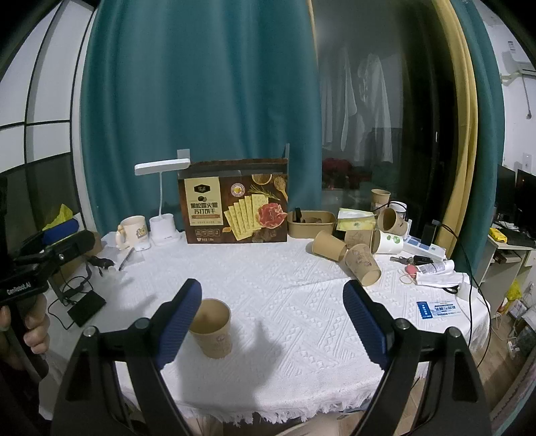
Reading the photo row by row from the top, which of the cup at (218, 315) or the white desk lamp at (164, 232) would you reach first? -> the white desk lamp
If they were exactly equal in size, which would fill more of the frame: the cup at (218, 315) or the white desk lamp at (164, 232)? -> the cup
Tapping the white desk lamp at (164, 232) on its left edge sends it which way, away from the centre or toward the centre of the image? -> toward the centre
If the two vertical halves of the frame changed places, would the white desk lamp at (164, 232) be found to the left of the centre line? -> no
